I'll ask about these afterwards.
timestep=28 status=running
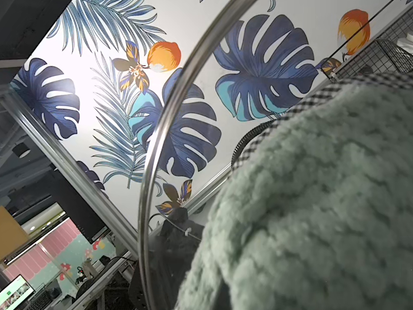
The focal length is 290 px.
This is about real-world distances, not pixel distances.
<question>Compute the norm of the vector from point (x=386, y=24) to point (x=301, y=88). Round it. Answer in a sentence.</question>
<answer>The distance of point (x=386, y=24) from point (x=301, y=88) is about 22 cm.</answer>
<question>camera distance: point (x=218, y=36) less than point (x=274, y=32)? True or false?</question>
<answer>true</answer>
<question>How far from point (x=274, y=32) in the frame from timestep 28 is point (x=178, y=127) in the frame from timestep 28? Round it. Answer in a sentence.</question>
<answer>Measured point to point, point (x=178, y=127) in the frame from timestep 28 and point (x=274, y=32) in the frame from timestep 28 are 32 cm apart.</answer>
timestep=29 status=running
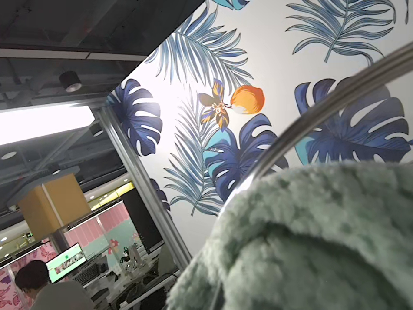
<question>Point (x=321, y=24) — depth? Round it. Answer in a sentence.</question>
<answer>The estimated depth of point (x=321, y=24) from the camera is 57 cm.</answer>
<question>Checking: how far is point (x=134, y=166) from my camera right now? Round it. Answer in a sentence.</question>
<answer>The camera's distance to point (x=134, y=166) comes out to 87 cm.</answer>
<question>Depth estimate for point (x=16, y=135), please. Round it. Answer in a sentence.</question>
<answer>The photo places point (x=16, y=135) at a depth of 68 cm.</answer>
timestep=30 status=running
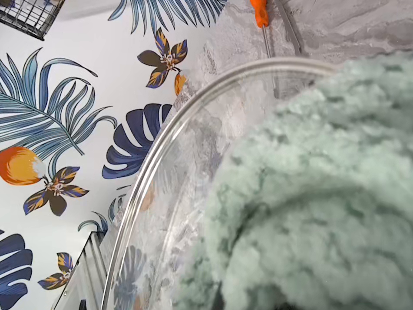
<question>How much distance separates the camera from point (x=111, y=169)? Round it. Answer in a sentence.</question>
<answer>Seen from the camera, point (x=111, y=169) lies at a depth of 73 cm.</answer>
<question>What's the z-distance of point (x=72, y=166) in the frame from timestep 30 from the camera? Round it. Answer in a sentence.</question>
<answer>Point (x=72, y=166) in the frame from timestep 30 lies at roughly 69 cm from the camera.</answer>
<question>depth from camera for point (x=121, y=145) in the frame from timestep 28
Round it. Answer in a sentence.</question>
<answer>Point (x=121, y=145) in the frame from timestep 28 lies at roughly 81 cm from the camera.</answer>
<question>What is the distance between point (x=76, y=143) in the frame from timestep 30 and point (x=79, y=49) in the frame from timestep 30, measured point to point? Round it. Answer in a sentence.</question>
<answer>A straight line from point (x=76, y=143) in the frame from timestep 30 to point (x=79, y=49) in the frame from timestep 30 would be 19 cm long.</answer>
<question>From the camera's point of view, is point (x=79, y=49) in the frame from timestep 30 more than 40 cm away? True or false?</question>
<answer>true</answer>
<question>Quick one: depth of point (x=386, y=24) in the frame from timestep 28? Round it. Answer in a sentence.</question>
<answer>In camera coordinates, point (x=386, y=24) in the frame from timestep 28 has a depth of 54 cm.</answer>
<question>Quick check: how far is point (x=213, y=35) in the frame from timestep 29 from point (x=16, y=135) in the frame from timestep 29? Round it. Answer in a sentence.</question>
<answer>Point (x=16, y=135) in the frame from timestep 29 lies at a distance from point (x=213, y=35) in the frame from timestep 29 of about 47 cm.</answer>
